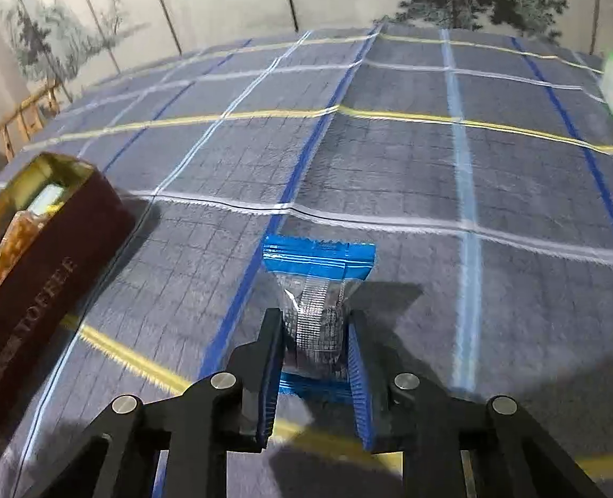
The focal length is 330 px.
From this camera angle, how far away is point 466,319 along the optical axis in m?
0.12

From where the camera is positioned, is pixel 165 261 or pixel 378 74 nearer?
pixel 165 261

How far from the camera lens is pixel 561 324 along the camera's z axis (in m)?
0.11

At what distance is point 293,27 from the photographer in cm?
88.2

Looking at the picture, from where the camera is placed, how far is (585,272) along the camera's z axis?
4.68 inches

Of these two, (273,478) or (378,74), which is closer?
(273,478)

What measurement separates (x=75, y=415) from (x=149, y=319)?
0.238ft

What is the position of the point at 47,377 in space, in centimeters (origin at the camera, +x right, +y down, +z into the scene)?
(-15.8, 8.0, 14.1)

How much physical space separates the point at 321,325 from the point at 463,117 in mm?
199

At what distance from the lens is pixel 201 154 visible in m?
0.25

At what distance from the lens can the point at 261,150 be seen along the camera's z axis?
0.23 meters

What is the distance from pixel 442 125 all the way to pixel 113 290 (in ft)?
0.81

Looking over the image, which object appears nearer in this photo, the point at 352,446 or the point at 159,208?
the point at 352,446

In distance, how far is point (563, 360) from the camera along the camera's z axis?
100 millimetres

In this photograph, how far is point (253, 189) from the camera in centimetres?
20.3

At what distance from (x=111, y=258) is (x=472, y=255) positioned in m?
0.22

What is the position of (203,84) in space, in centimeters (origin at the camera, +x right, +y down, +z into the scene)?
(-13.1, -20.5, 36.1)
